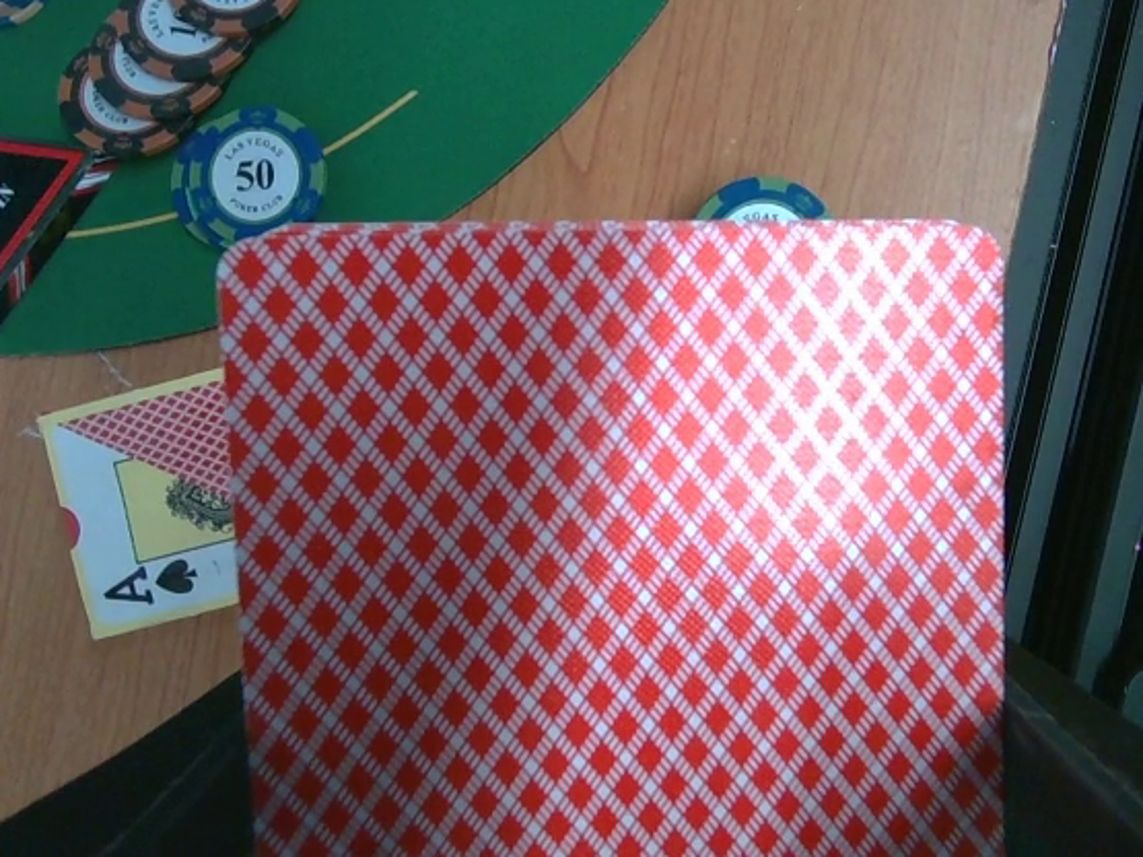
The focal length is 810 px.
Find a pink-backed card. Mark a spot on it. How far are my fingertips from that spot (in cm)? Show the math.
Where the fingertips would meet: at (651, 657), depth ~ 9.5 cm
Pink-backed card: at (618, 511), depth ~ 6.8 cm
Forward = object depth - fingertip depth = 6.8 - 9.5 = -2.7 cm
Right of the fingertips ~ -0.3 cm
Down from the fingertips ~ -2.2 cm
Straight-line distance = sqrt(forward**2 + right**2 + down**2) = sqrt((-2.7)**2 + (-0.3)**2 + (-2.2)**2) = 3.5 cm
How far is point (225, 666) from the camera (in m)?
0.24
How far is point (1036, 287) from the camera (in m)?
0.25
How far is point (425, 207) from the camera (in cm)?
23.6
